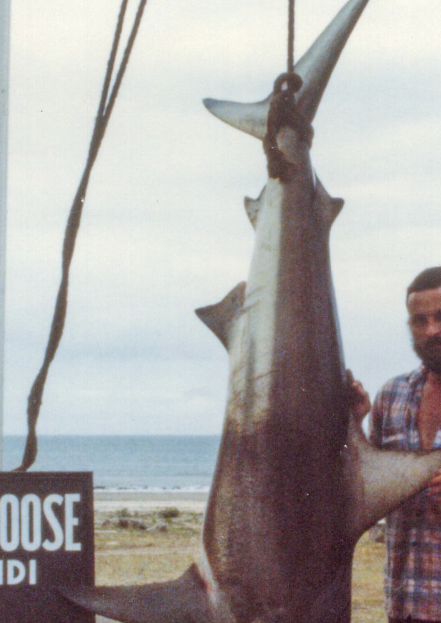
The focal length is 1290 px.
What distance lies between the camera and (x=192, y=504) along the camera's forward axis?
1244 inches

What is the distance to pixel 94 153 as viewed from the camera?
3.15m

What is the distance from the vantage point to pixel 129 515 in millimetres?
22659

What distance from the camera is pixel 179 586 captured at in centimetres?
258

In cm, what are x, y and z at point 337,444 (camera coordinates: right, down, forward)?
(24, 27, 264)

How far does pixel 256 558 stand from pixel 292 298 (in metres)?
0.53

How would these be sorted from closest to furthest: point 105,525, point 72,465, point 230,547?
point 230,547 → point 105,525 → point 72,465

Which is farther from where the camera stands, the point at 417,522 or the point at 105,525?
the point at 105,525

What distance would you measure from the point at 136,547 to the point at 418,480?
44.6 feet

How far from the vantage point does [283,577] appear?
255 cm

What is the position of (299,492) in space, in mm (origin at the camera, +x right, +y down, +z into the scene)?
(159, 362, 2566)

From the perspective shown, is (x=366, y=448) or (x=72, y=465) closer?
(x=366, y=448)

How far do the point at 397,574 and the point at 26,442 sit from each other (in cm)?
100

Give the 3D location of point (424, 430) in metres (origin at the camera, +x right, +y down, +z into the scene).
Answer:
(0.53, 0.31, 3.32)

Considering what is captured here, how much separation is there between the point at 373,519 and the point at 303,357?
14.7 inches

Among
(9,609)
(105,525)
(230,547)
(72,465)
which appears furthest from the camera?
(72,465)

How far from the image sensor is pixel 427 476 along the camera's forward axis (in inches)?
102

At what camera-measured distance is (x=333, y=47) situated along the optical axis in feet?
8.82

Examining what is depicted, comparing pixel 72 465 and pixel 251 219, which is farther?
pixel 72 465

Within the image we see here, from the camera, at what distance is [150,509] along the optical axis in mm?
27284

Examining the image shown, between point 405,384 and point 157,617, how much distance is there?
1169 millimetres

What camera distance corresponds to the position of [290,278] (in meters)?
2.61

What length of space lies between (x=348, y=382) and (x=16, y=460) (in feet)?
167
